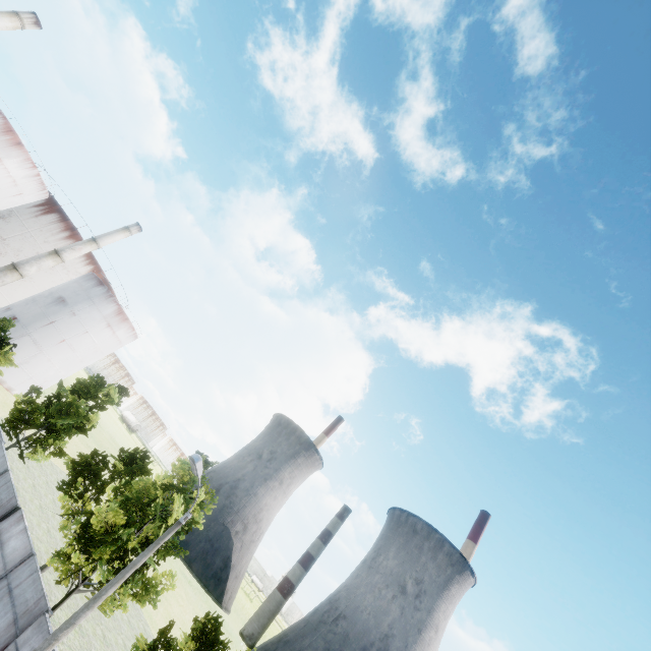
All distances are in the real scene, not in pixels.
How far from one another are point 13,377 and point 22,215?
1783 inches

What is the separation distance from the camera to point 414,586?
70.9 m

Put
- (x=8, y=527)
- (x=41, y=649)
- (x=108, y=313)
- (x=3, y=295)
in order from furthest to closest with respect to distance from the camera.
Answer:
(x=3, y=295), (x=108, y=313), (x=8, y=527), (x=41, y=649)

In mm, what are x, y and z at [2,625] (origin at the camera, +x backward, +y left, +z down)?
(-11742, 11650, 10806)

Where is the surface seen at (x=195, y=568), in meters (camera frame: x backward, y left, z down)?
(-75.88, 30.23, 56.55)

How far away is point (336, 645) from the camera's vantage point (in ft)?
206

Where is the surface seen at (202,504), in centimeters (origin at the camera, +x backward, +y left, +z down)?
(-1778, 670, 975)

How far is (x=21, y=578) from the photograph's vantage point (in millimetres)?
12883

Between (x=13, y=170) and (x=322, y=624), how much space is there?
3633 inches

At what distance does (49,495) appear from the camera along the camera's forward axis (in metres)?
32.1

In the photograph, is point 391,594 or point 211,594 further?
point 211,594

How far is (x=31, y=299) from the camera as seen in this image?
47.5 m

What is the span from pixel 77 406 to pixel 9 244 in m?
68.8

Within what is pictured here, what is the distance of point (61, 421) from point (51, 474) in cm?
2209

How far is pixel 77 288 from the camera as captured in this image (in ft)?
163

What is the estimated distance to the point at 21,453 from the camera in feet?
69.5

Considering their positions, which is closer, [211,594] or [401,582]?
[401,582]

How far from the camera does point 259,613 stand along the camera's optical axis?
78750 millimetres

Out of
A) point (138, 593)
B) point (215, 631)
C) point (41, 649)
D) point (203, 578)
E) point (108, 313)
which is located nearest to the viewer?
point (41, 649)

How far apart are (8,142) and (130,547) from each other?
4650 cm

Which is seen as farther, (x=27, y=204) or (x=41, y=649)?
(x=27, y=204)

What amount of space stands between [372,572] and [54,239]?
4075 inches

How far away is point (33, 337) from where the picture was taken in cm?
4497
